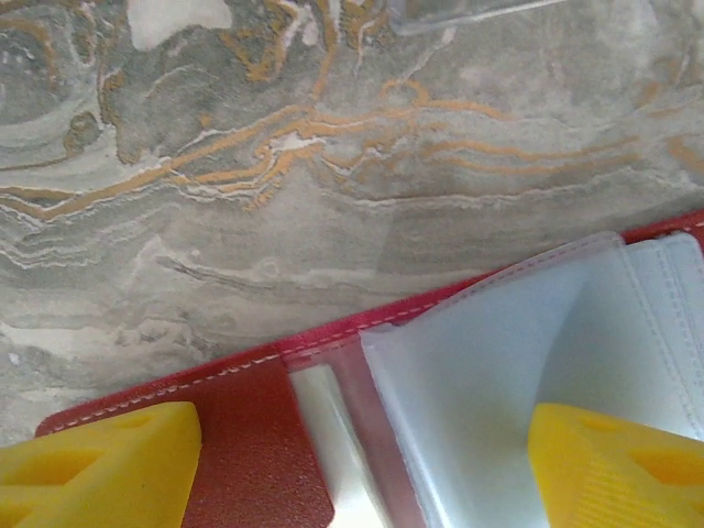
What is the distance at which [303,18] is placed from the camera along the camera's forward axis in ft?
0.284

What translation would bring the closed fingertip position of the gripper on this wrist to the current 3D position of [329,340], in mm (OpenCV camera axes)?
(-8, -18, 3)

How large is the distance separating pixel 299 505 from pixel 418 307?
0.053 metres

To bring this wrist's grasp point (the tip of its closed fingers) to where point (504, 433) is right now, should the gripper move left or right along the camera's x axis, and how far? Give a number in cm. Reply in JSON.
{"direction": "right", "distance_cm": 3.0}

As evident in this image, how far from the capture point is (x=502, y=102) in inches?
3.43

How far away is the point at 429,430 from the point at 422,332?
22 mm

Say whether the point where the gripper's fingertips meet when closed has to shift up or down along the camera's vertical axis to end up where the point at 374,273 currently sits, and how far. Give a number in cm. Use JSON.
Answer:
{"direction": "up", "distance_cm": 3.3}

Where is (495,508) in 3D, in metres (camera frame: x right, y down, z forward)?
(0.030, 0.053, 0.094)

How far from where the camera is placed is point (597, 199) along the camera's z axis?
0.293 ft

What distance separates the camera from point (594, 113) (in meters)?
0.086

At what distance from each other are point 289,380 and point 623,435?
6.5 cm

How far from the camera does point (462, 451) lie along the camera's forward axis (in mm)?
93

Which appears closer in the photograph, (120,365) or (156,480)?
(156,480)

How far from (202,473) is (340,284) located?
0.054 m

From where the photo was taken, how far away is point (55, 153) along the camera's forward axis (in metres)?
0.094

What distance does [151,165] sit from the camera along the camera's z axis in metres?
0.093

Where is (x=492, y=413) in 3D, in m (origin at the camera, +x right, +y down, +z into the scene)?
(0.029, 0.032, 0.092)

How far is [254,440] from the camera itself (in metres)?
0.098

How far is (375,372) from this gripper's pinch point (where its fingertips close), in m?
0.012

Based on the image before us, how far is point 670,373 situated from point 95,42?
0.139 metres

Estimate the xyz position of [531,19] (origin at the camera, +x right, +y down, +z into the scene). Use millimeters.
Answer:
(34, -48, 84)

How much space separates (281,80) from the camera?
0.291 feet
